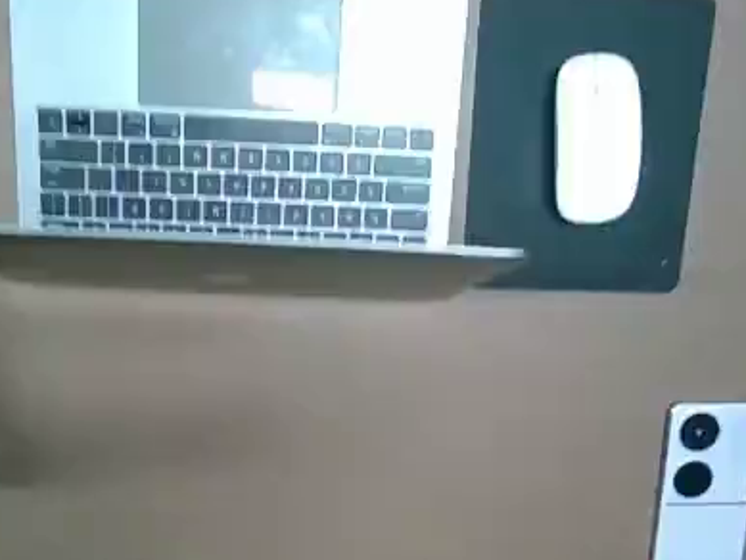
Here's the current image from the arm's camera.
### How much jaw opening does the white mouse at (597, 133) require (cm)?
5.8 cm

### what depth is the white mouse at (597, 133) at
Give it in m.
Looks like 0.502 m.

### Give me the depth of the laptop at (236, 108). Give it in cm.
Looks like 51.0 cm.

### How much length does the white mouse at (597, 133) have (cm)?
I'd guess 11.5 cm.

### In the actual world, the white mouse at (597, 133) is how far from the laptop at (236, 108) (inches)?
9.7 in

